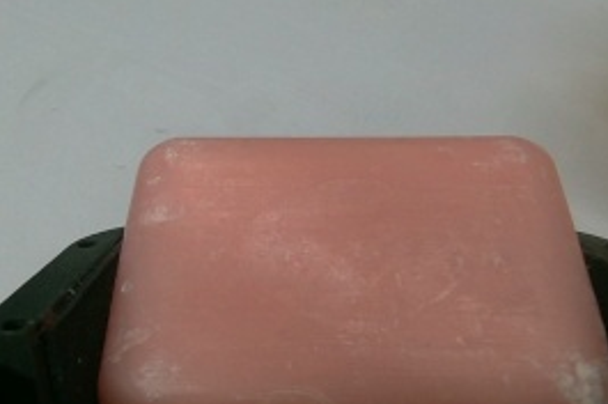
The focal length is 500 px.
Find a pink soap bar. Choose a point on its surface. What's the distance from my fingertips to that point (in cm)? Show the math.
Where the fingertips would meet: pixel (338, 274), depth ≈ 11.2 cm
Pink soap bar: pixel (356, 311), depth ≈ 7.2 cm
Forward = object depth - fingertip depth = 7.2 - 11.2 = -4.0 cm
Right of the fingertips ≈ -0.1 cm
Down from the fingertips ≈ 0.2 cm
Total distance = sqrt(forward^2 + right^2 + down^2) = sqrt((-4.0)^2 + (-0.1)^2 + 0.2^2) = 4.0 cm
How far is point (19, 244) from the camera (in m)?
0.184
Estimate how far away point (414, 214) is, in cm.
8.0
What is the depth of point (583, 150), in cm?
18.1
